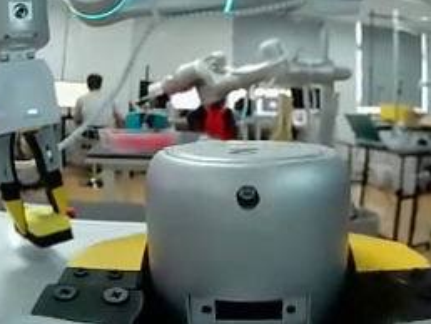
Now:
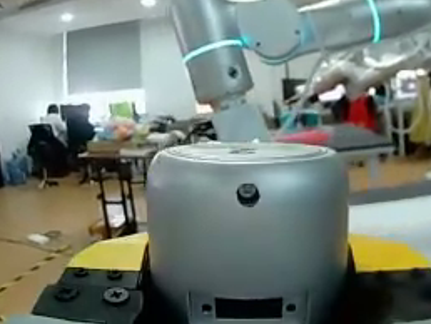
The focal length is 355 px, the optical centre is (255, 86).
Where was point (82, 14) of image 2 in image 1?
out of view
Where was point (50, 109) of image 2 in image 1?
out of view
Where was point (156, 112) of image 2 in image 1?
hidden
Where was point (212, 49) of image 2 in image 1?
out of view
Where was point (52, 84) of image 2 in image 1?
out of view
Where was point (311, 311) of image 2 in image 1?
on the gripper
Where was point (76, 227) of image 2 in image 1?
out of view
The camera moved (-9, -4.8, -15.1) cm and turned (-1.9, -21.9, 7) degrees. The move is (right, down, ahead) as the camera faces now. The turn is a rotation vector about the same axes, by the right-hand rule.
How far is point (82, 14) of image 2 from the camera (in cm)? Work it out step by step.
In image 1: out of view, so can't triangulate
Depth by eye ≈ 467.1 cm
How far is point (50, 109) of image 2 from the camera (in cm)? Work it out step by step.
In image 1: out of view, so can't triangulate
Depth by eye ≈ 504.3 cm
